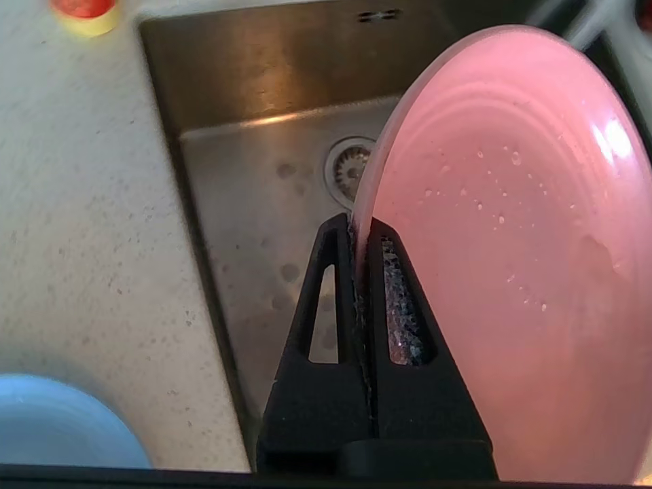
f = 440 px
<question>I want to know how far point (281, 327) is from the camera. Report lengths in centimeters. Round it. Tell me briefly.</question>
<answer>55 cm.</answer>
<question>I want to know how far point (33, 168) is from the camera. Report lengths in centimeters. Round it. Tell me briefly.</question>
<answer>32 cm.</answer>
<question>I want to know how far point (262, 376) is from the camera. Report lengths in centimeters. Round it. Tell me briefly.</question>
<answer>53 cm.</answer>
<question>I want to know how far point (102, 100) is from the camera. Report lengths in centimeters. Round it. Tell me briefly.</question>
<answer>34 cm.</answer>
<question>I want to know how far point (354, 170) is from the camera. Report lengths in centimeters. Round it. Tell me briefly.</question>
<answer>62 cm.</answer>
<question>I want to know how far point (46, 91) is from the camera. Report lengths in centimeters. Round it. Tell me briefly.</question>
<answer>34 cm.</answer>
